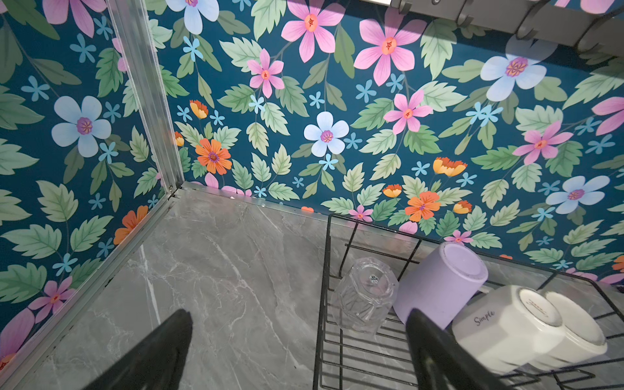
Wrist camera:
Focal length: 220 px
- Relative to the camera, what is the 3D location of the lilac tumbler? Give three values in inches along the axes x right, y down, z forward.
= 7.3, 4.2, 11.5
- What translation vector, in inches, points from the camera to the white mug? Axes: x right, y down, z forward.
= 10.4, 6.1, 11.0
